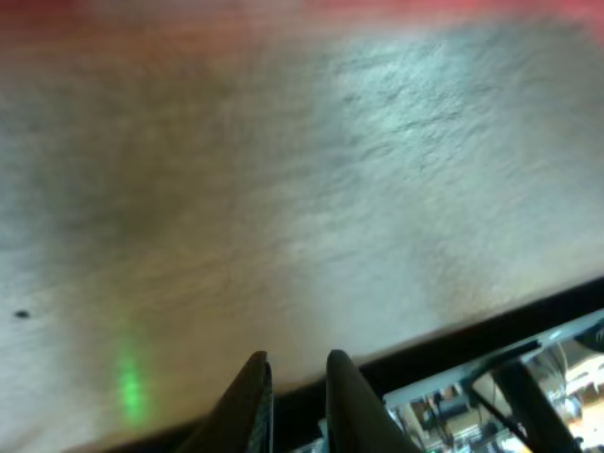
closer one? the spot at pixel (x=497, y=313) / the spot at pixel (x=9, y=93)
The spot at pixel (x=9, y=93)
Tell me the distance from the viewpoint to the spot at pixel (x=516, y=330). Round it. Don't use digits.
Twenty-eight centimetres
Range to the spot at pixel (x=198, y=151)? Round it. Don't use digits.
Eight centimetres
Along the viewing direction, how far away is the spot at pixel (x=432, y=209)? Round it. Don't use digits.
Thirteen centimetres
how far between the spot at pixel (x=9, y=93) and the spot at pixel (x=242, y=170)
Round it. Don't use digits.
Four centimetres
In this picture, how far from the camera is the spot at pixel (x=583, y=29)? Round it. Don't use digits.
Nine centimetres
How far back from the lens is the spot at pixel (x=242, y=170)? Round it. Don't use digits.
Nine centimetres
